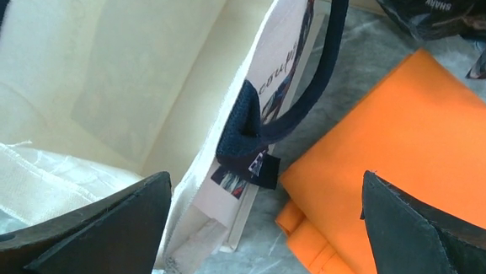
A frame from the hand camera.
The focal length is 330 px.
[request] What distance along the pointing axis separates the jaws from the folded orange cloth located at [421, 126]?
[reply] 17.2 cm
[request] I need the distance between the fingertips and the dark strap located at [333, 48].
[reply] 15.4 cm
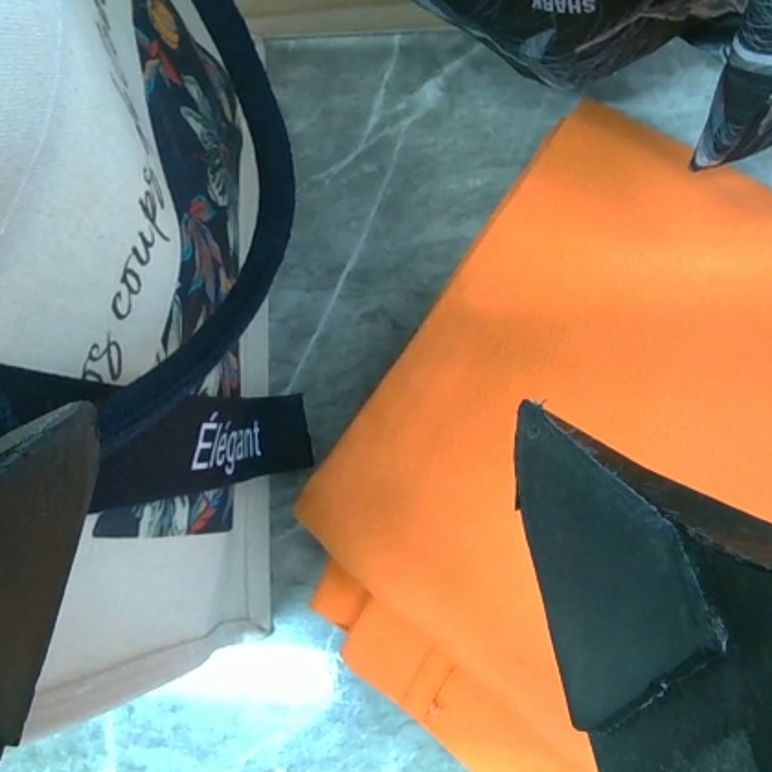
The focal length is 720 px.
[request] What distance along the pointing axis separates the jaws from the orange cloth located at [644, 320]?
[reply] 12.6 cm
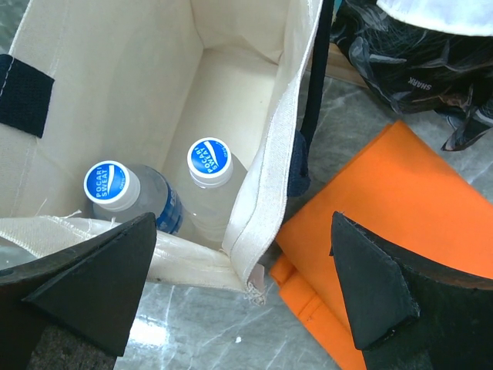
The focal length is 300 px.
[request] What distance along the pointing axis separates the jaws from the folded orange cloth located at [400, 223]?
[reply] 12.1 cm
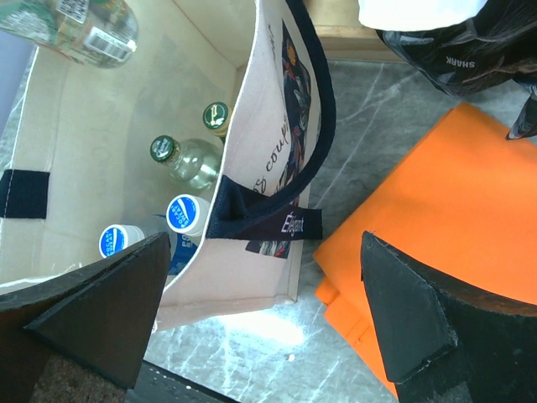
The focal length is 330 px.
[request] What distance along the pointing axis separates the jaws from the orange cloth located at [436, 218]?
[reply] 12.5 cm
